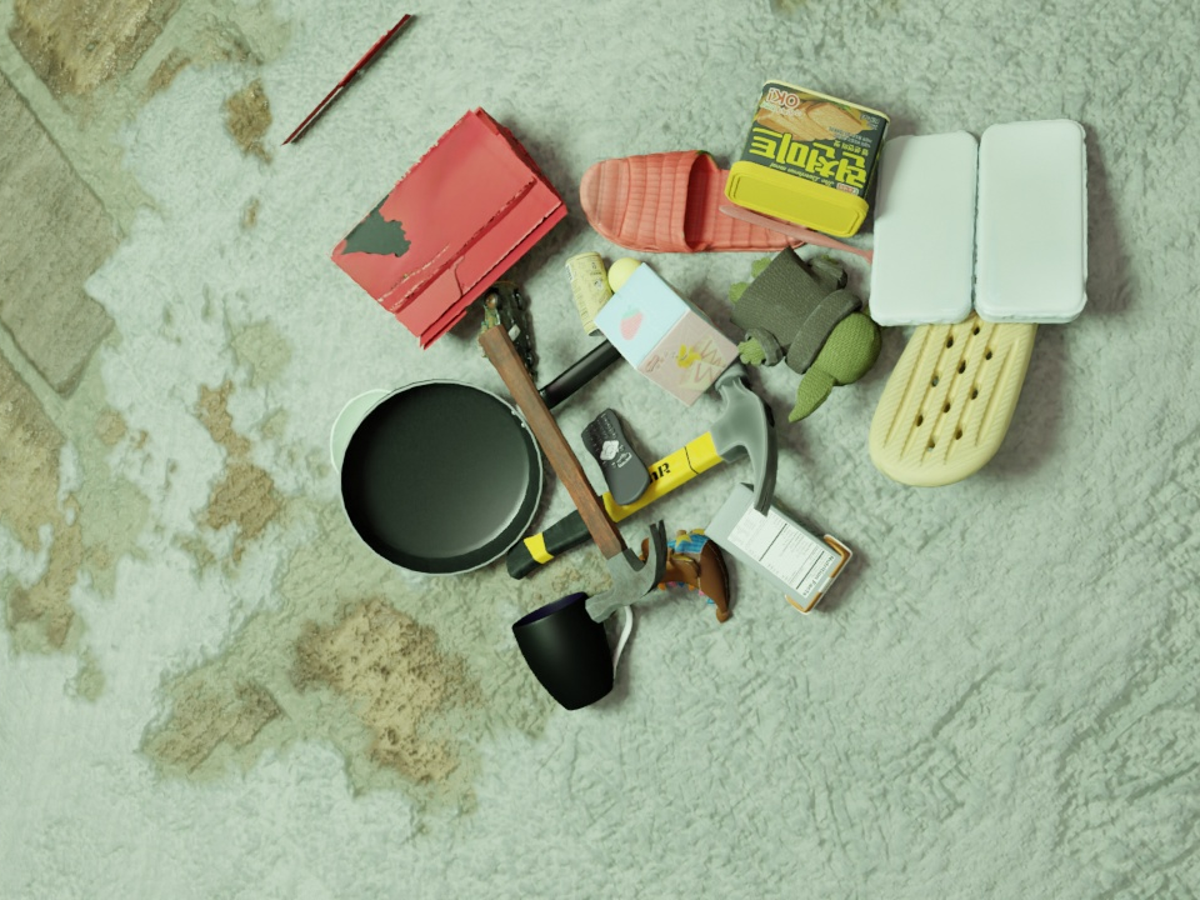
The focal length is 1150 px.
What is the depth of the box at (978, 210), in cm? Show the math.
Edges: (874, 223), (1088, 223)
Real size across the view ≈ 19.5 cm
Size in the image = 1088 - 874 = 214 px
Depth = focal length · real size / size in the image = 1150 · 19.5 / 214 = 104.8 cm
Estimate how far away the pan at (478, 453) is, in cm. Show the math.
Edges: (362, 418), (618, 359)
Real size across the view ≈ 27.0 cm
Size in the image = √((618 - 362)² + (418 - 359)²) = 263 px
Depth = focal length · real size / size in the image = 1150 · 27.0 / 263 = 118.1 cm
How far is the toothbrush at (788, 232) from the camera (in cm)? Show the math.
Edges: (719, 207), (872, 257)
Real size across the view ≈ 15.5 cm
Size in the image = √((872 - 719)² + (257 - 207)²) = 161 px
Depth = focal length · real size / size in the image = 1150 · 15.5 / 161 = 110.7 cm
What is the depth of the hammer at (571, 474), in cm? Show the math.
Edges: (498, 326), (613, 614)
Real size across the view ≈ 30.0 cm
Size in the image = √((613 - 498)² + (614 - 326)²) = 310 px
Depth = focal length · real size / size in the image = 1150 · 30.0 / 310 = 111.3 cm
